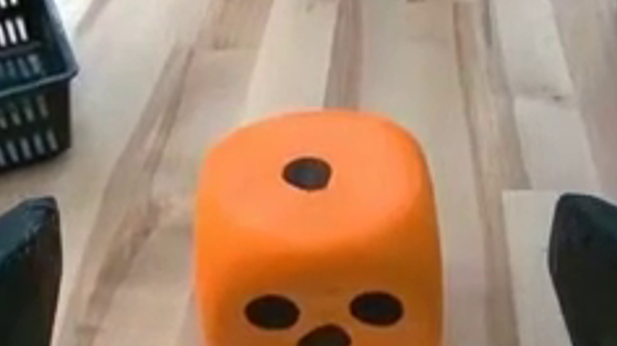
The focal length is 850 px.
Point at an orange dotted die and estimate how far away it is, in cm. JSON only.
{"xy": [316, 235], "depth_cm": 26.2}
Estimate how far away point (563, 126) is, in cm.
41.8
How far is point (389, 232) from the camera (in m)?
0.26
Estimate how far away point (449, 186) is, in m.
0.39
